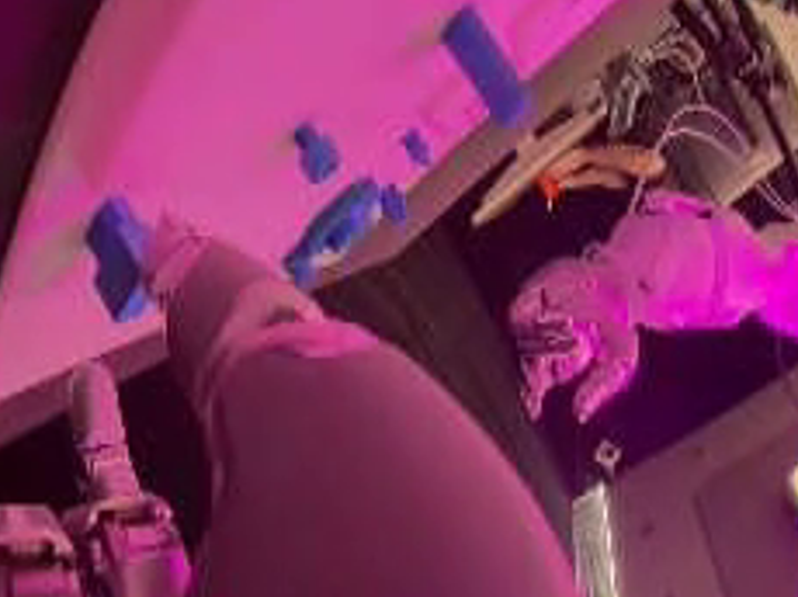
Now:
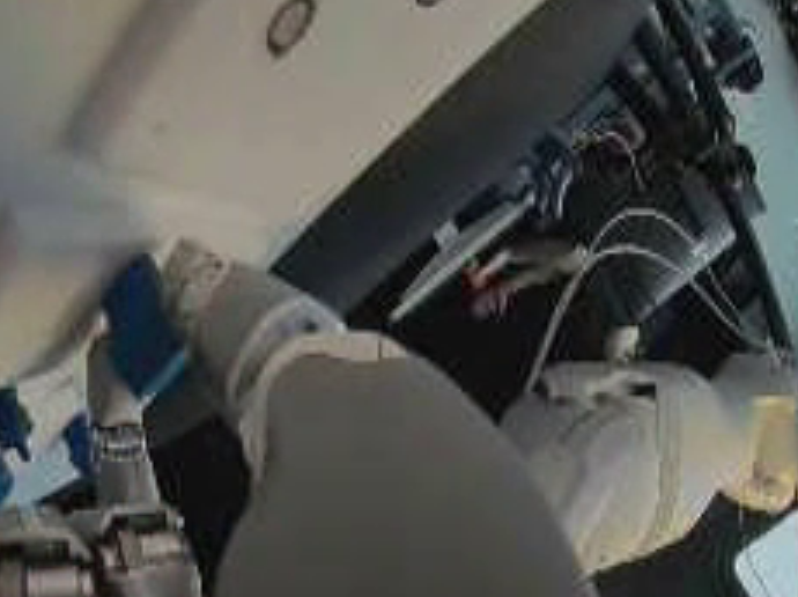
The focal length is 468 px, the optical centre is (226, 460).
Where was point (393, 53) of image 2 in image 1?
[581, 13]
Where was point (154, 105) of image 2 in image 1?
[533, 24]
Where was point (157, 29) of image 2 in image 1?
[546, 1]
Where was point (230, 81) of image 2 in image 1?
[546, 20]
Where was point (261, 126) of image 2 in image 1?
[539, 37]
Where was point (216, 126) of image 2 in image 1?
[534, 35]
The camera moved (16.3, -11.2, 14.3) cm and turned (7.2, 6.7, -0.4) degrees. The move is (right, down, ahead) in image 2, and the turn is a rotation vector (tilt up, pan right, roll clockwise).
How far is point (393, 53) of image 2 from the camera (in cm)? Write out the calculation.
Match in image 1: (581, 13)
Lens distortion: too large to triangulate
Estimated depth ≈ 11.7 cm
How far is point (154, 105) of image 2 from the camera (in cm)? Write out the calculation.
Match in image 1: (533, 24)
Lens distortion: too large to triangulate
Estimated depth ≈ 8.2 cm
